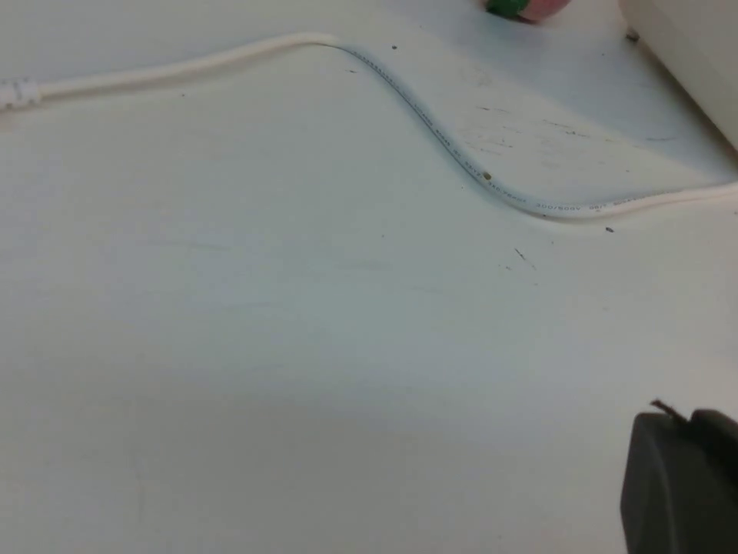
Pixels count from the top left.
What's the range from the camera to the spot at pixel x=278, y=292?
~250 mm.
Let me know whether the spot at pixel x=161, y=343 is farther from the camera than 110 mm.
Yes.
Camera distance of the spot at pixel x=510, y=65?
~432 mm.
